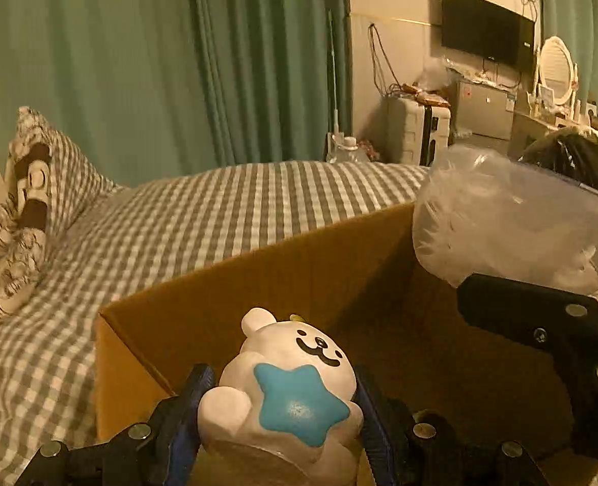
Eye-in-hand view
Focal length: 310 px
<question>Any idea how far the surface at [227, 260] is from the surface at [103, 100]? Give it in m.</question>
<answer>1.012 metres.</answer>
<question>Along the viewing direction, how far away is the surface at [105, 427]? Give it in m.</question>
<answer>0.089 metres.</answer>
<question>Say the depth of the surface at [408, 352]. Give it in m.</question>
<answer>0.219 metres.</answer>
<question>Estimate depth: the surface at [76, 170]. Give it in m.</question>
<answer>0.404 metres.</answer>
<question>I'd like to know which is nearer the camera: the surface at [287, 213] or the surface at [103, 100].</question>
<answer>The surface at [287, 213].</answer>
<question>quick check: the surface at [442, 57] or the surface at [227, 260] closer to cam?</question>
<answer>The surface at [227, 260].</answer>
